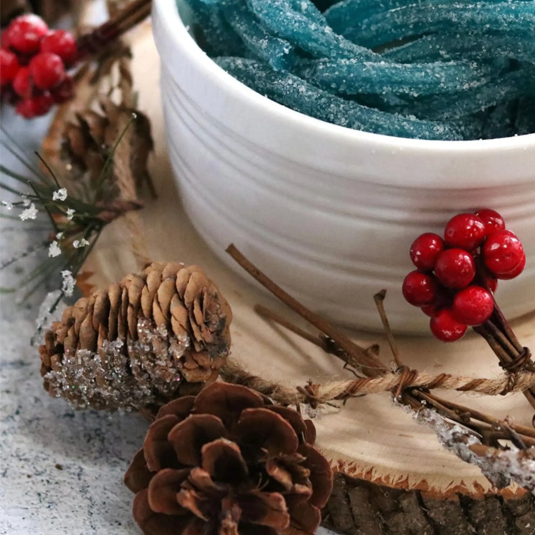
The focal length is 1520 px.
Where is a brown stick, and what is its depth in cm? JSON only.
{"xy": [310, 317], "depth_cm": 34.5}
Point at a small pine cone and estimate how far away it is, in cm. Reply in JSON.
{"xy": [138, 341], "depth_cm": 32.6}
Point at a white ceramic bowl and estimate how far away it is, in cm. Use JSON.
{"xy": [400, 182], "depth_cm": 32.2}
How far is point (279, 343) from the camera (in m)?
0.359
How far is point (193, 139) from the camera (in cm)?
34.9
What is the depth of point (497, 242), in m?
0.321
